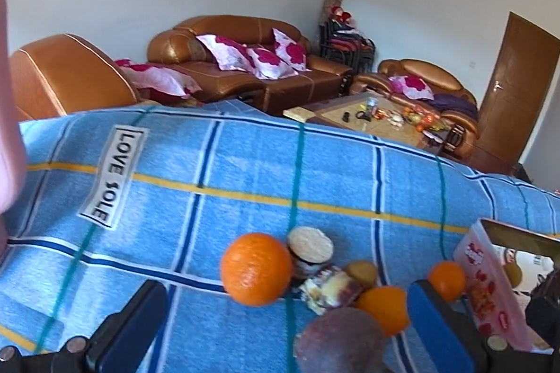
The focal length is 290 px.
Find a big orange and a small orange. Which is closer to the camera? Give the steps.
Big orange: at (255, 275), depth ≈ 16.5 cm
Small orange: at (447, 279), depth ≈ 19.8 cm
Depths: 16.5 < 19.8
Closer to the camera: big orange
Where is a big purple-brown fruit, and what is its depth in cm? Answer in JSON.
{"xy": [340, 346], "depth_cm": 12.5}
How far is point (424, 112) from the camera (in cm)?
184.2
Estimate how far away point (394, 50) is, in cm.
351.4
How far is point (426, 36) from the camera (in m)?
3.201
